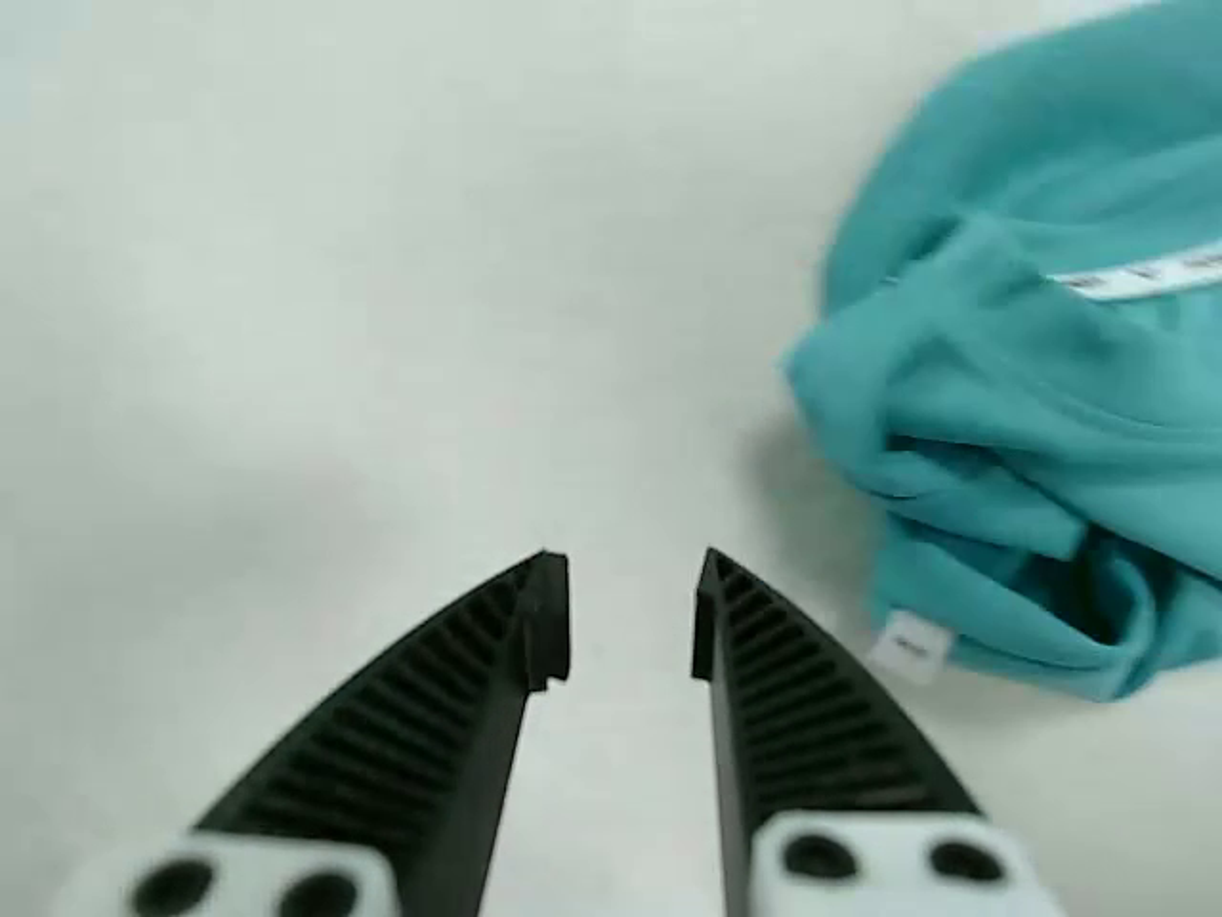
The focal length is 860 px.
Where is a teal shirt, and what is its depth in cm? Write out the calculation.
Position in the image: (1032, 440)
Edge pixels: (1004, 48), (1004, 673)
Size in pixels = 673 - 48 = 625 px
Physical size ≈ 16.7 cm
Depth = focal length · physical size / size in pixels = 860 · 16.7 / 625 = 23.0 cm
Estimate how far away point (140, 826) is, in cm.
25.9
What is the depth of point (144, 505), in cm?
25.7
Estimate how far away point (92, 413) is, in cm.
25.8
